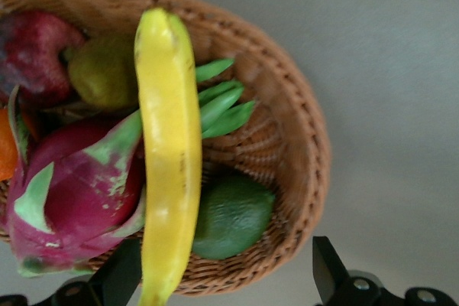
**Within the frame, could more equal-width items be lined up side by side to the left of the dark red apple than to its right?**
no

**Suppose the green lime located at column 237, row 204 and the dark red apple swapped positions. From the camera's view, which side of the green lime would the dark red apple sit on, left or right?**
right

